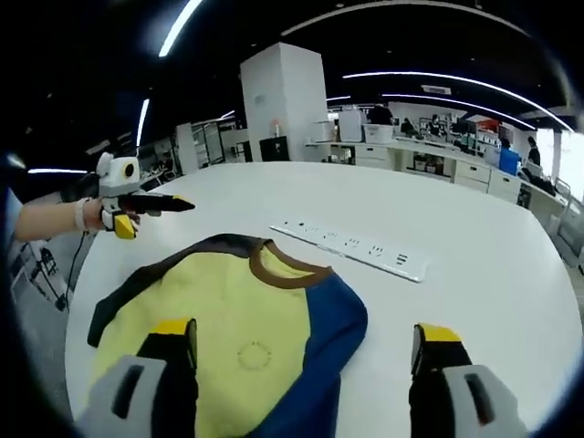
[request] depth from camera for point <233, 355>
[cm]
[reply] 15.5cm
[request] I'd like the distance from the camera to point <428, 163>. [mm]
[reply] 3495mm
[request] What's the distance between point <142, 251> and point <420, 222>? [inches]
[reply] 25.6in
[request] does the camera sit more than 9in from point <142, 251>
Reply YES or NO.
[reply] YES
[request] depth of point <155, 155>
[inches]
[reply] 160.0in
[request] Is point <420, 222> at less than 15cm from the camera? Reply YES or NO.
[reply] NO
